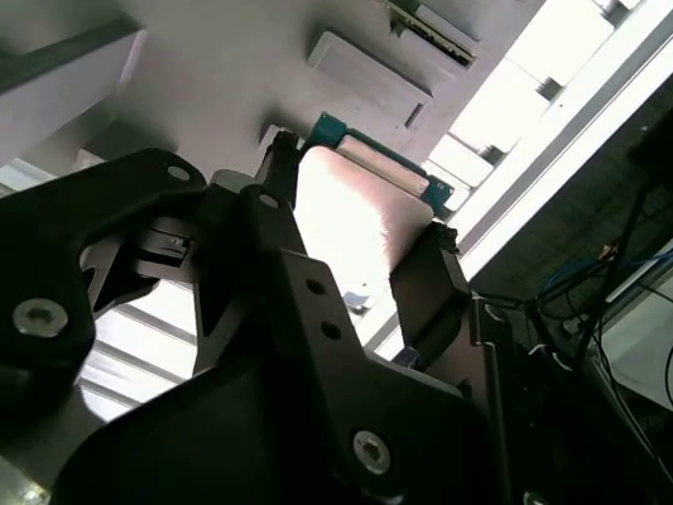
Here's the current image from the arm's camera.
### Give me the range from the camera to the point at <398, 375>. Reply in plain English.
The camera is separated from the point at <398, 375> by 8.3 cm.

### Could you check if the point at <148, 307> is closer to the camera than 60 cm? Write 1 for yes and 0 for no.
1

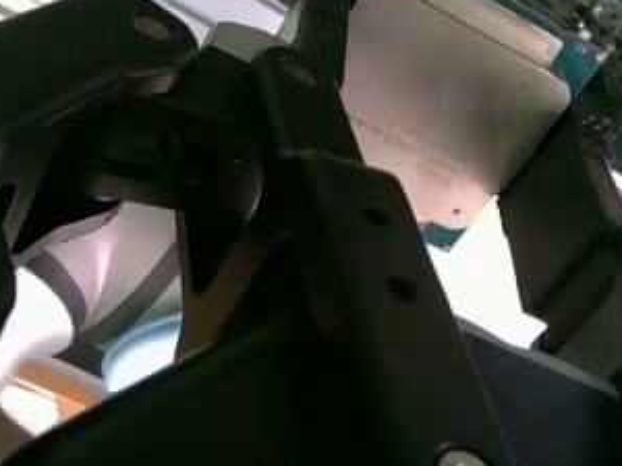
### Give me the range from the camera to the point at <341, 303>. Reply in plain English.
The camera is separated from the point at <341, 303> by 7.6 cm.

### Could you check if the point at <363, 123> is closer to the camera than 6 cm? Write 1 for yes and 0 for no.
0

